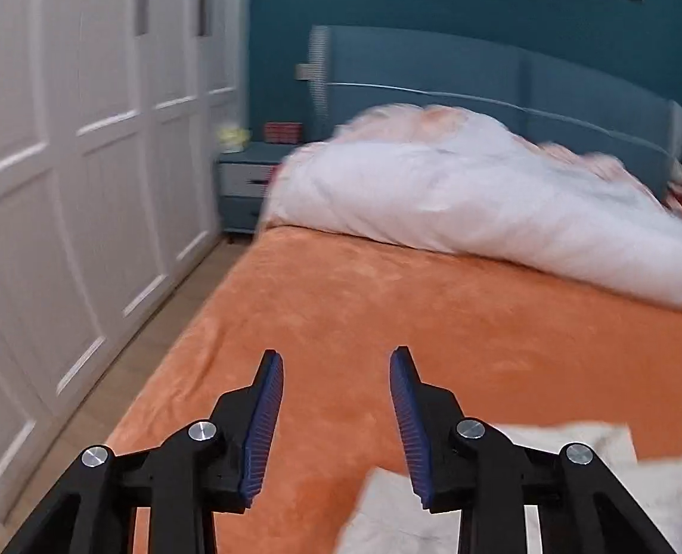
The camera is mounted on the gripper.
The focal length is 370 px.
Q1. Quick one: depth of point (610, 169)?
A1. Looks like 44.7 inches.

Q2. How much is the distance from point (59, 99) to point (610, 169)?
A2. I'd say 74.3 inches.

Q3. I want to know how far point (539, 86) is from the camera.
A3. The camera is 52.6 inches from point (539, 86).

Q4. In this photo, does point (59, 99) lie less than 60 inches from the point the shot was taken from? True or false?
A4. True.

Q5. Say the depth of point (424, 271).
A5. I'd estimate 31.9 inches.

